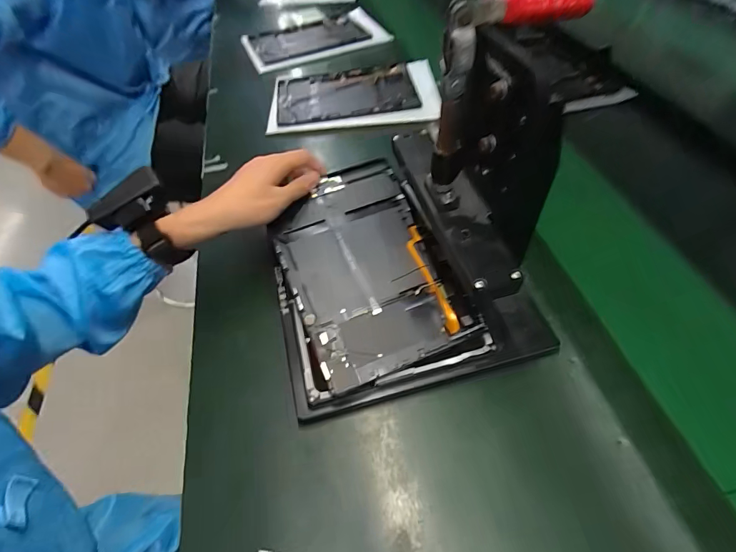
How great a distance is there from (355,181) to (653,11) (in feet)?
4.107

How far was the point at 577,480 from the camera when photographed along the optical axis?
0.980ft

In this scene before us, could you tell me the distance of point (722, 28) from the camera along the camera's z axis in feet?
3.218

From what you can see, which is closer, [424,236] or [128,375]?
[424,236]

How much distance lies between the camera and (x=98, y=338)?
1.254 feet

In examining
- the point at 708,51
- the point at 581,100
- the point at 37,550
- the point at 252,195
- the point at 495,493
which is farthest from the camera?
the point at 708,51

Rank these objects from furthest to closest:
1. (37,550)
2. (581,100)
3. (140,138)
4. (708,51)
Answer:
(708,51)
(140,138)
(581,100)
(37,550)

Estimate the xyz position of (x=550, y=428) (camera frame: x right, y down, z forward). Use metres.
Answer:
(0.147, 0.122, 0.321)

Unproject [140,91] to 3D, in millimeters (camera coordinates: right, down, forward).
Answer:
(-518, -421, 911)

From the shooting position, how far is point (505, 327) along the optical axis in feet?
1.243

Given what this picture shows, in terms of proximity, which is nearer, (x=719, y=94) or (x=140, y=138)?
(x=140, y=138)

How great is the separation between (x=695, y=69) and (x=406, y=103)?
94.6 centimetres

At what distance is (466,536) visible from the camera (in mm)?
285

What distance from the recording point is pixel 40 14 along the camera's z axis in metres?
0.643

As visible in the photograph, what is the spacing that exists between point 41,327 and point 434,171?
378 mm

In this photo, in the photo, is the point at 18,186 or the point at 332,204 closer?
the point at 332,204

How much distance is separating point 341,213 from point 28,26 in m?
0.672

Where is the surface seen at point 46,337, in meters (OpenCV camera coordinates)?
(-0.292, 0.055, 0.363)

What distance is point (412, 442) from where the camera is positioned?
32.5 cm

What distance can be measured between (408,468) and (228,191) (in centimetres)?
30.4

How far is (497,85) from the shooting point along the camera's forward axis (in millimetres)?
278

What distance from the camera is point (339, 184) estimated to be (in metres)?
0.459

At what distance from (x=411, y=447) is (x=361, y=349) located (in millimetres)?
90
